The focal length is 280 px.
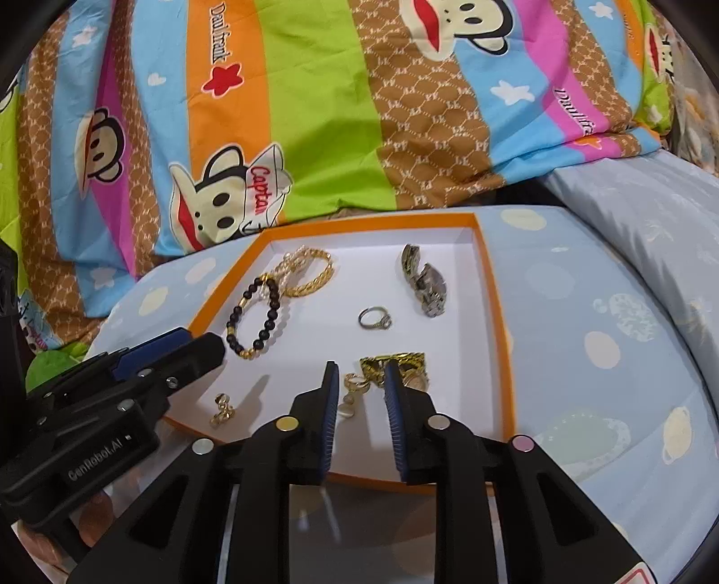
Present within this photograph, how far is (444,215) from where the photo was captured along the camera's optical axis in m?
0.22

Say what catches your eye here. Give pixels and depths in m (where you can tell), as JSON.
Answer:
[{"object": "black bead bracelet", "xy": [269, 314]}, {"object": "orange-rimmed white tray", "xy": [489, 279], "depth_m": 0.161}, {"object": "striped monkey-print blanket", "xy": [314, 126], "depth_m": 0.308}, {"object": "gold watch", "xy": [411, 361], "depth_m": 0.145}, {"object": "silver ring", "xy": [374, 318]}, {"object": "gold earring", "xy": [223, 406], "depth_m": 0.158}]

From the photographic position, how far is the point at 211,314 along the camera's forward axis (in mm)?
202

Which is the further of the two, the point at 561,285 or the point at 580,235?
the point at 580,235

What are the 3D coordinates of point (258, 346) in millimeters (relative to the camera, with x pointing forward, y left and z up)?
(184, 72, -31)

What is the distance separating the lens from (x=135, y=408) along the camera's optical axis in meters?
0.07

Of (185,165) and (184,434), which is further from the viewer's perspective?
(185,165)

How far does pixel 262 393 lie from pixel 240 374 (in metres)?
0.03

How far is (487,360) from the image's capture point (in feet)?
0.48

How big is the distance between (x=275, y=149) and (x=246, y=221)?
0.11 m

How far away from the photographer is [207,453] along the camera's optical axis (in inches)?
2.37

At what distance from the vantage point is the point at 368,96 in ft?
0.99

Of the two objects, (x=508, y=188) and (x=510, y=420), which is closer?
(x=510, y=420)

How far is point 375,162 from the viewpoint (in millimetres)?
311

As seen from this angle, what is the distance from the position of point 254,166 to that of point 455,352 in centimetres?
34.8

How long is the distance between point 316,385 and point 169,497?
0.392 feet

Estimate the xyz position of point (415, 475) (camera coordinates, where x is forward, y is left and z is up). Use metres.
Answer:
(0.064, -0.015, -0.047)

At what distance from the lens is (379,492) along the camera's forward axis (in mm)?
109
